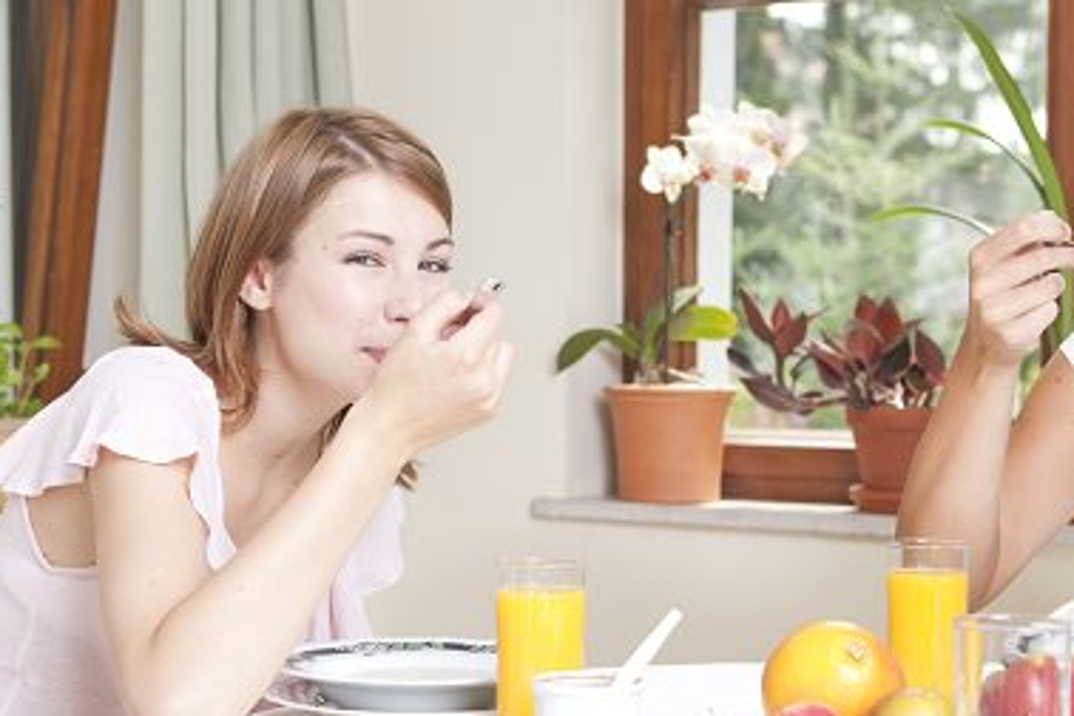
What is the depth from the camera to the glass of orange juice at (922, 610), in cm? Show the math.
Edges: (930, 539), (920, 688)
Real span across the view ≈ 11.5 cm
Span in pixels = √((930 − 920)² + (688 − 539)²) = 149 px
Focal length ≈ 1990 px
Depth = focal length × real span ÷ span in pixels = 1990 × 11.5 ÷ 149 = 153.6 cm
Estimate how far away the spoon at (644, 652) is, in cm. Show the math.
Edges: (681, 610), (617, 688)
Real span across the view ≈ 6.6 cm
Span in pixels = √((681 − 617)² + (688 − 610)²) = 101 px
Depth = focal length × real span ÷ span in pixels = 1990 × 6.6 ÷ 101 = 130.0 cm
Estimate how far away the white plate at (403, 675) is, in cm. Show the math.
Edges: (282, 675), (496, 675)
Real span across the view ≈ 17.6 cm
Span in pixels = 496 − 282 = 214 px
Depth = focal length × real span ÷ span in pixels = 1990 × 17.6 ÷ 214 = 163.7 cm
